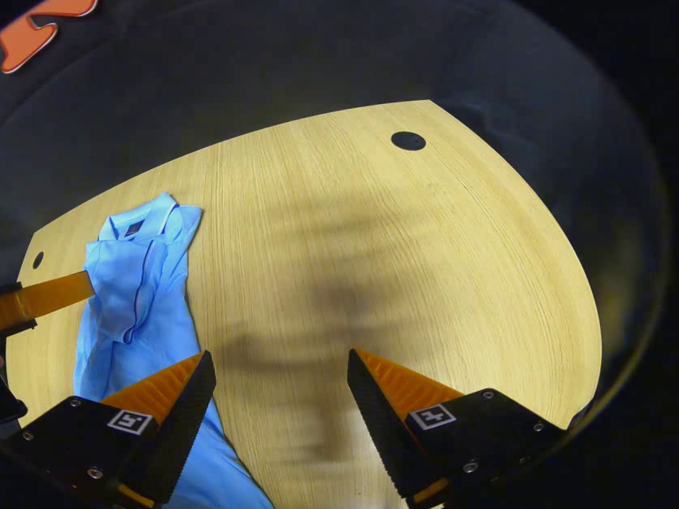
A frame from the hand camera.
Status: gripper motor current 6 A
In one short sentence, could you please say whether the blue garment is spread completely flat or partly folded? It is partly folded, with some fabric lying over itself near the collar.
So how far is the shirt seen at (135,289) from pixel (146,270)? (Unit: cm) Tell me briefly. About 3 cm.
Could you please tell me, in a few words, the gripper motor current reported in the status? It is 6 A.
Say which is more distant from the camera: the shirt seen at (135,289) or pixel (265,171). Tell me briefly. I'd go with pixel (265,171).
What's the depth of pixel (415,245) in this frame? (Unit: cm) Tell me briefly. 26 cm, roughly.
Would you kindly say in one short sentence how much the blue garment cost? I'm sorry, but the photo can't tell me its price.
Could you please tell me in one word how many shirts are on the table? One
